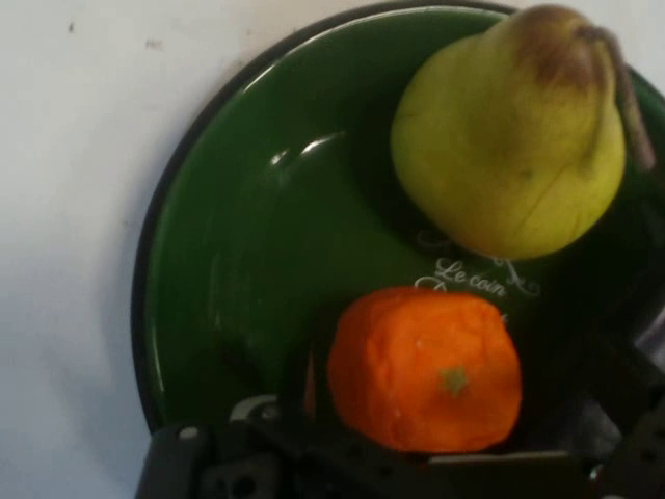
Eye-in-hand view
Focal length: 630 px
Q1. please estimate depth for the orange @ (425,369)
A1. Around 17.6 cm.

Q2. please estimate depth for the spot at (117,100)
A2. Around 23.4 cm.

Q3. please estimate depth for the spot at (379,379)
A3. Around 17.5 cm.

Q4. please estimate depth for the spot at (115,99)
A4. Around 23.4 cm.

Q5. please estimate depth for the spot at (417,40)
A5. Around 23.5 cm.

Q6. please estimate depth for the spot at (27,394)
A6. Around 21.6 cm.

Q7. How far would I have to move to get from the orange @ (425,369) to the spot at (331,284) in a straight line?
A7. It's about 7.0 cm.

